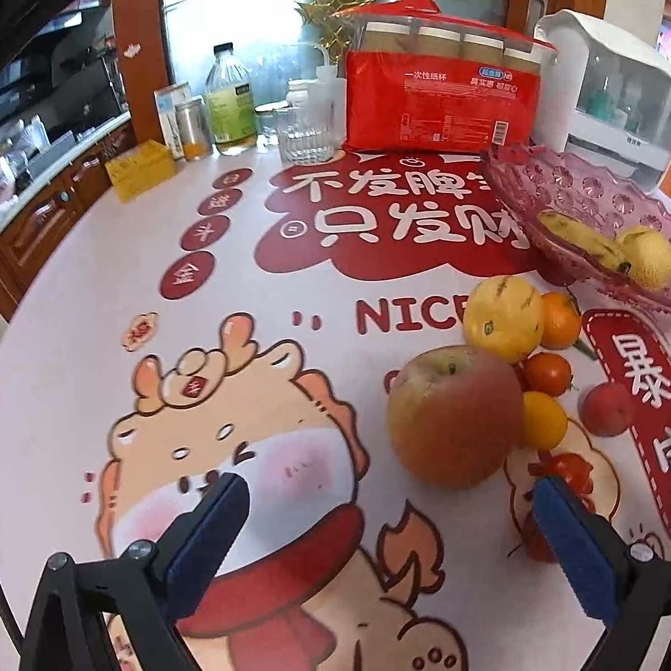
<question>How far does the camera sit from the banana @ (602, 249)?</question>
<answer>18.9cm</answer>
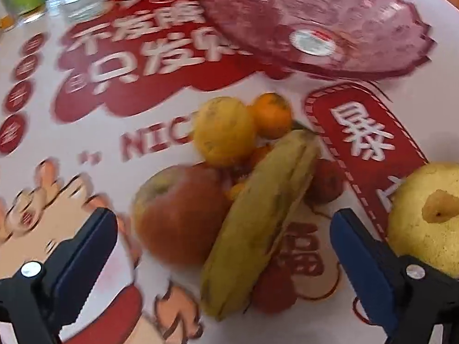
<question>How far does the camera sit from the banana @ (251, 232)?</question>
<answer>14.9cm</answer>
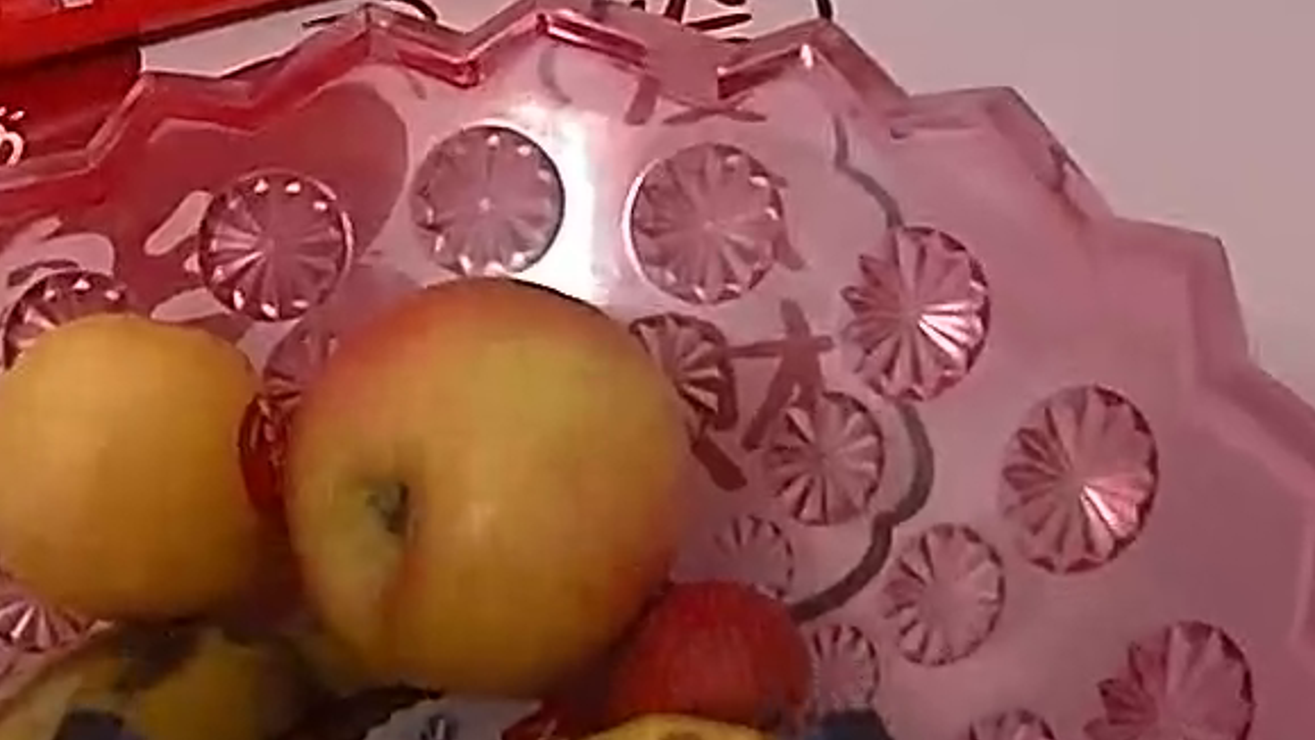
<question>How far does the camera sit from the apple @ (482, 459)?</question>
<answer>19.9cm</answer>
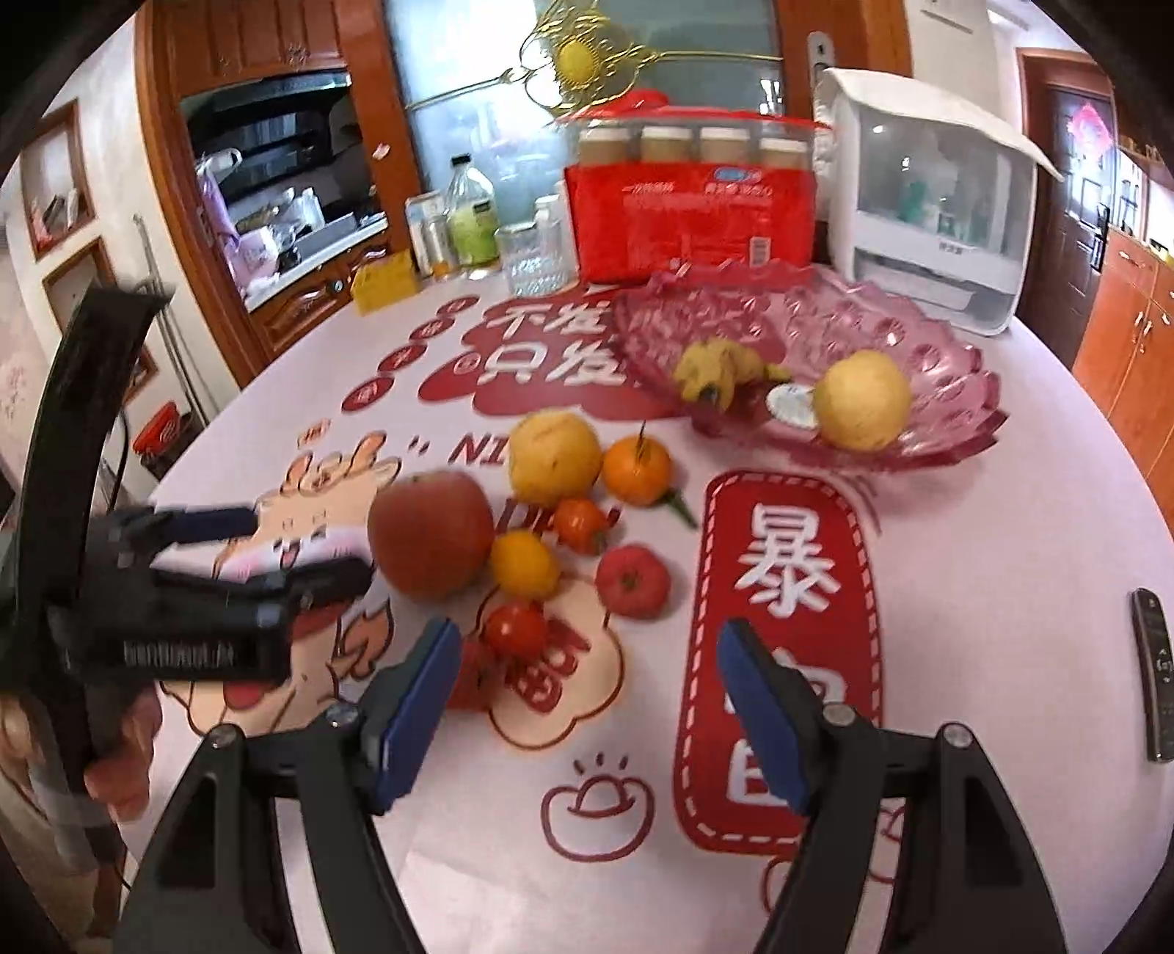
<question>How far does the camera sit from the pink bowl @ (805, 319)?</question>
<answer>33.6cm</answer>
